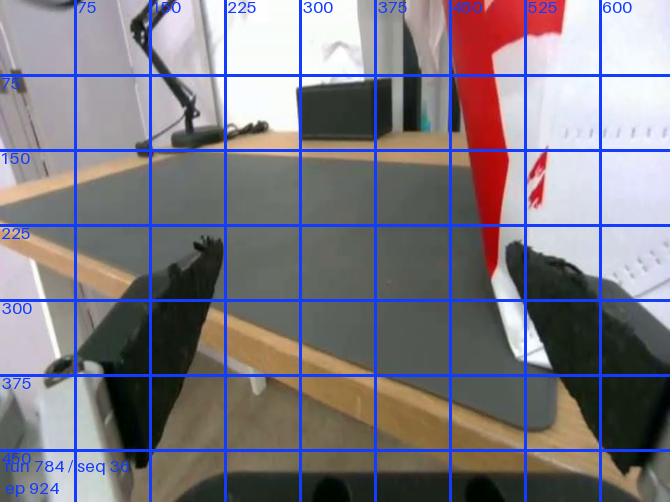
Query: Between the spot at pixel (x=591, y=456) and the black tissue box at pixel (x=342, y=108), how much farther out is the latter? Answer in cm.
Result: About 61.4 centimetres.
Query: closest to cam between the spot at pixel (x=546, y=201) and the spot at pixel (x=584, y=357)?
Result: The spot at pixel (x=584, y=357).
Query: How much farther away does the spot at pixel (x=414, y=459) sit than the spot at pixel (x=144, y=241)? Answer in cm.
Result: About 66.7 centimetres.
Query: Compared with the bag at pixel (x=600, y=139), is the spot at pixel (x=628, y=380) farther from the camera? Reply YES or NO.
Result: NO.
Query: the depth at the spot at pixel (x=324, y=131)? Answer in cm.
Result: About 82.4 centimetres.
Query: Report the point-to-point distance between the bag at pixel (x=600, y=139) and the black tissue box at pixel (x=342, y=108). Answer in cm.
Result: About 65.9 centimetres.
